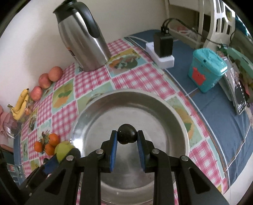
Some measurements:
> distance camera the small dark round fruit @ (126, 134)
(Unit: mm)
The camera is 113 mm from the small dark round fruit @ (126, 134).
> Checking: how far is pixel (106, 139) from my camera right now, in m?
Estimated at 0.197 m.
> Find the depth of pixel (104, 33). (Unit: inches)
It's roughly 13.0 in from the lens.
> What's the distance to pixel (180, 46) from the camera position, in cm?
Around 27.4 cm.
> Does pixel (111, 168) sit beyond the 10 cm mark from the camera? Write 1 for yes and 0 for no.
0
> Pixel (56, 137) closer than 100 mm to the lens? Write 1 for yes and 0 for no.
0
